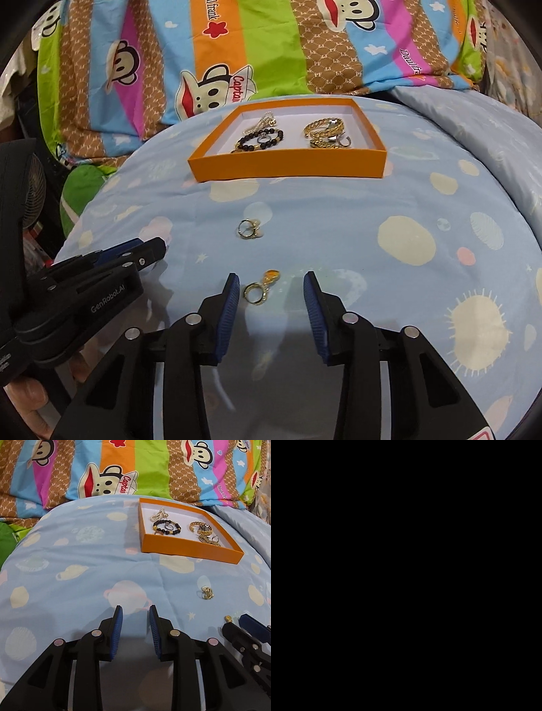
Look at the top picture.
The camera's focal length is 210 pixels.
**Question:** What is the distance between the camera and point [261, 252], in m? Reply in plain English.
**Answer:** Seen from the camera, point [261, 252] lies at a depth of 0.153 m.

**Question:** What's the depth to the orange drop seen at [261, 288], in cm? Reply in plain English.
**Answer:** Looking through the camera, the orange drop seen at [261, 288] is about 13.2 cm away.

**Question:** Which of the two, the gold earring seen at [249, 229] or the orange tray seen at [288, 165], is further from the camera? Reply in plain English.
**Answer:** In terms of distance to the camera, between the gold earring seen at [249, 229] and the orange tray seen at [288, 165] the larger belongs to the orange tray.

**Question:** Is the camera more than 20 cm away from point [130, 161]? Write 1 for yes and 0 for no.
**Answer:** 1

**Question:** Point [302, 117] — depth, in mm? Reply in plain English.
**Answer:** Relative to the camera, point [302, 117] sits at a depth of 323 mm.

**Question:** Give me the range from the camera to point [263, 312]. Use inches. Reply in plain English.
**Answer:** In this image, the depth of point [263, 312] is roughly 4.8 in.

